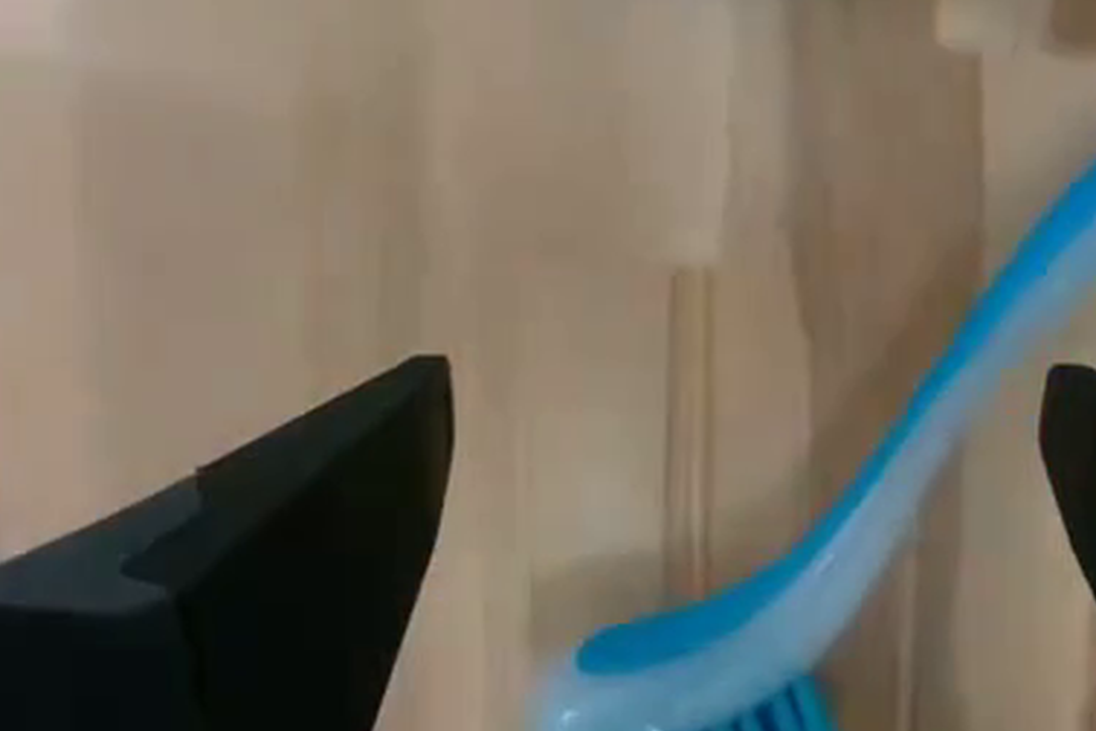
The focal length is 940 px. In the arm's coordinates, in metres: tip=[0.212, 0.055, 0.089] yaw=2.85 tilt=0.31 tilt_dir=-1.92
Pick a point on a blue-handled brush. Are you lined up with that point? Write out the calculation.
Blue-handled brush: pixel (685, 688)
Where the gripper would land: (723, 323)
Error right in the image ≈ -0.009 m
Error up in the image ≈ -0.068 m
Image right, in the arm's axes = (cos(yaw), sin(yaw)) = (cos(2.85), sin(2.85)) = (-0.958, 0.287)
Image up, in the arm's axes = (-sin(yaw), cos(yaw)) = (-0.287, -0.958)
Move = error right × image right + error up × image up = -0.009 × (-0.958, 0.287) + (-0.068) × (-0.287, -0.958) = (0.028, 0.063) m
Goal = tip + move = (0.212, 0.055) + (0.028, 0.063) = (0.240, 0.118) m
Length of the move = √(0.028² + 0.063²) = 0.069 m
Lined up (within 0.02 m)? 0.069 ≥ 0.02, so no
